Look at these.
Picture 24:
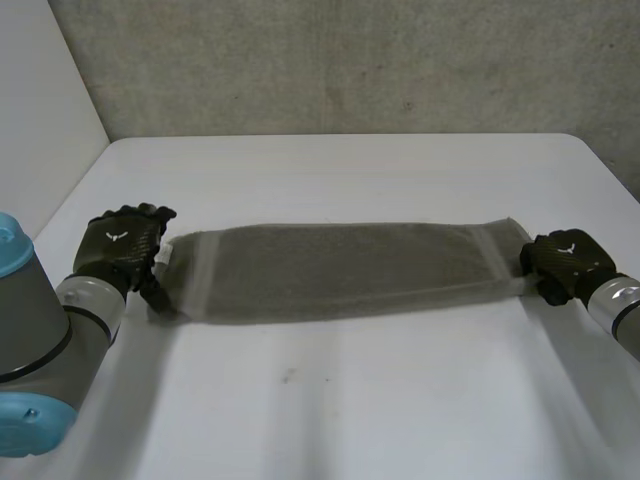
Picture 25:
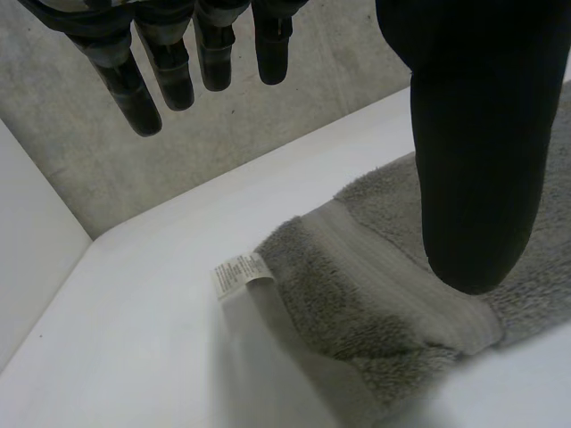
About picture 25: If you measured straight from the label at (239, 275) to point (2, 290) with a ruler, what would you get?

About 12.6 inches.

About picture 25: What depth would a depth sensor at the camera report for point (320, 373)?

About 7.9 inches.

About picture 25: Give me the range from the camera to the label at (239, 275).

About 12.8 inches.

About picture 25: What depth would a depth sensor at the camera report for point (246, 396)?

About 8.1 inches.

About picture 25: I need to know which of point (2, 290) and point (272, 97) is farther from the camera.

Point (272, 97).

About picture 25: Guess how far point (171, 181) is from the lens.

About 27.1 inches.

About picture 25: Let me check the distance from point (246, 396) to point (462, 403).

About 4.6 inches.

